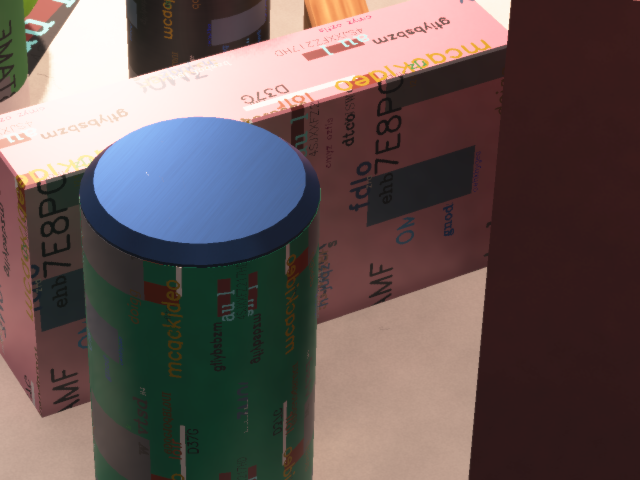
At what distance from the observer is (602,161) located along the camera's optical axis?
1.702ft

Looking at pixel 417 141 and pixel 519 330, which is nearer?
pixel 519 330

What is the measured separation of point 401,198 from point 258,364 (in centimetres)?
13.7

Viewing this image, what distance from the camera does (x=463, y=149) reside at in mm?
725

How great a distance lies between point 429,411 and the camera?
0.707 m

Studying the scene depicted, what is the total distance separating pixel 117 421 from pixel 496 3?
0.341 meters

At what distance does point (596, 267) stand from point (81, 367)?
0.706 ft

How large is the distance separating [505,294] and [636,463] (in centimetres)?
6.4

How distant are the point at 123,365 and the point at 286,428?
0.053 metres

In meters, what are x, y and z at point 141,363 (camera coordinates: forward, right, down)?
(0.602, -0.049, 0.034)

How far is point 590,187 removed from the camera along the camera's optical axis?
1.720ft

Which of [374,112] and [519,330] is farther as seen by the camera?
[374,112]

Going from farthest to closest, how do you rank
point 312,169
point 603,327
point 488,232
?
1. point 488,232
2. point 312,169
3. point 603,327

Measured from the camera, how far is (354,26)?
0.715 metres

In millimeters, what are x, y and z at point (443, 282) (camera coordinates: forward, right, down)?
(758, 43, 15)

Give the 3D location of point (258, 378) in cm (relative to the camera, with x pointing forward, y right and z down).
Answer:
(60.6, -1.7, 3.8)

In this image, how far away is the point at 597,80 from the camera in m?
0.505

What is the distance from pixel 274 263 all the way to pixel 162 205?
34 mm

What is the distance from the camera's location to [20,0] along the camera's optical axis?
802 mm

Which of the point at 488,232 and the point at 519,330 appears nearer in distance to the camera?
the point at 519,330

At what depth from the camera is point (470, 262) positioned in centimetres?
75.9

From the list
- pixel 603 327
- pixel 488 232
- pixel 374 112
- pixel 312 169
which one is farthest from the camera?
pixel 488 232

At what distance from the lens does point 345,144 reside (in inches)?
27.44
